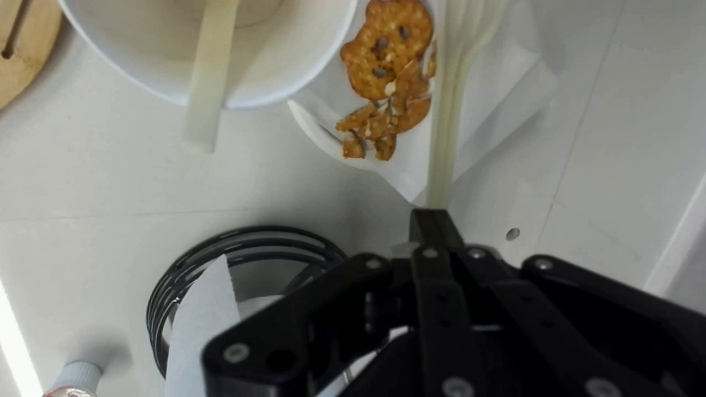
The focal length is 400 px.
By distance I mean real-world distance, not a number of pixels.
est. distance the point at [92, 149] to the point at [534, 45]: 28.4 cm.
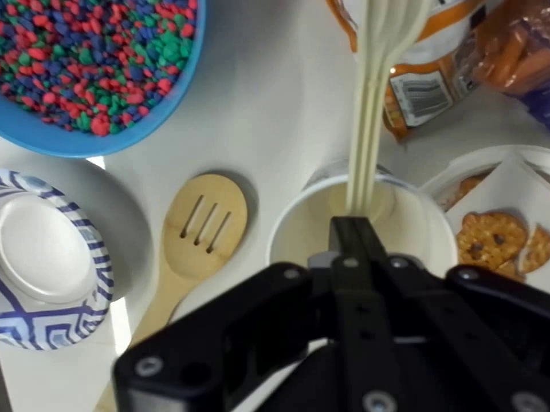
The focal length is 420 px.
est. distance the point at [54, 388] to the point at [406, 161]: 38.0 cm.
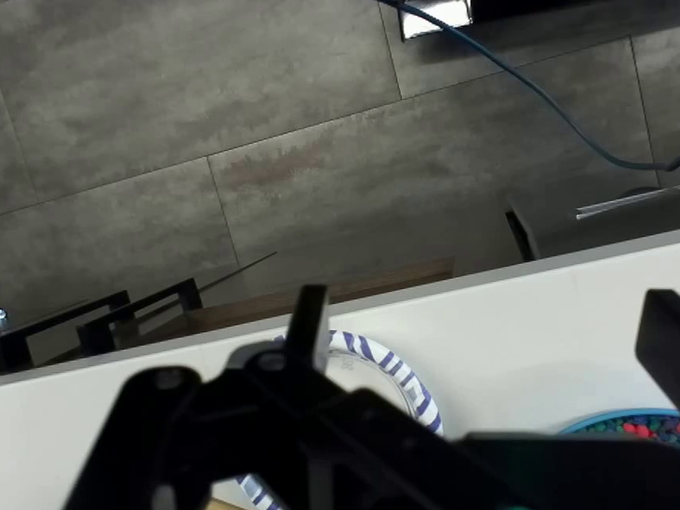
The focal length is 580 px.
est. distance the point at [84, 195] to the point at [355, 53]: 72.7 cm.
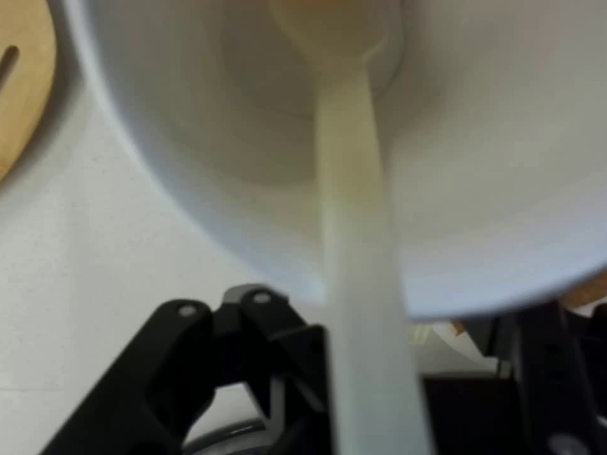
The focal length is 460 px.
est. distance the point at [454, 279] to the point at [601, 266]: 1.9 cm.
